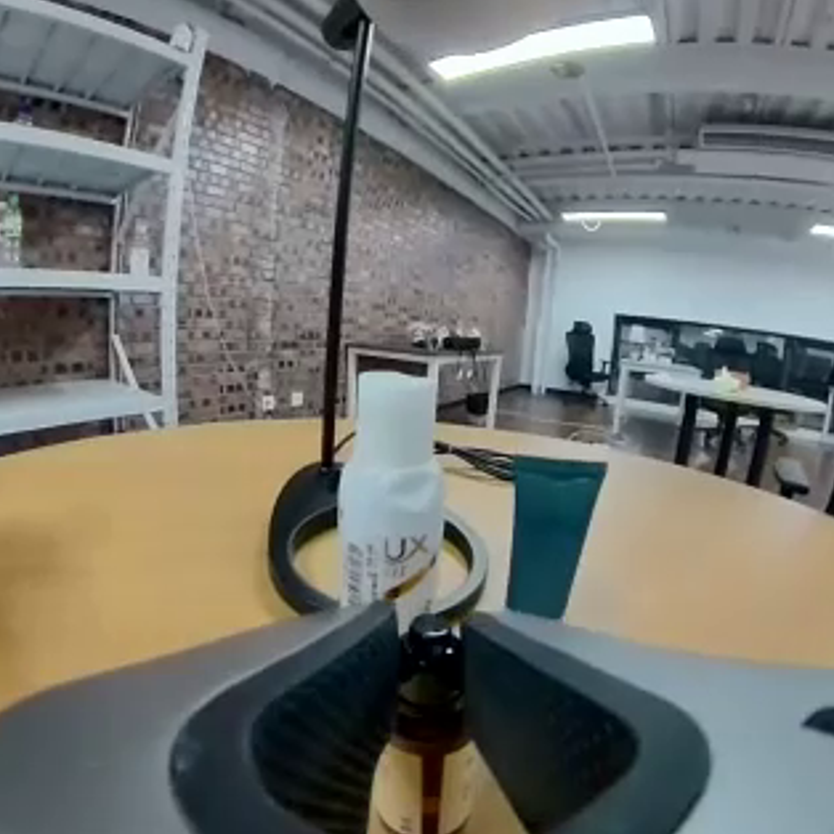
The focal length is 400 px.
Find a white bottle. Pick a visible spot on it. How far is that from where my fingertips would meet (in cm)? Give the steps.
Where the fingertips would meet: at (446, 586), depth ≈ 11.0 cm
White bottle: at (391, 479), depth ≈ 13.1 cm
Forward = object depth - fingertip depth = 13.1 - 11.0 = 2.1 cm
Right of the fingertips ≈ -1.7 cm
Down from the fingertips ≈ -2.8 cm
Distance = √(forward² + right² + down²) = √(2.1² + (-1.7)² + (-2.8)²) = 3.9 cm
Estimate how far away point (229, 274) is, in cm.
209.6
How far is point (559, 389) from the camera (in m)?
5.55
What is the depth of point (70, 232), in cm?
135.9
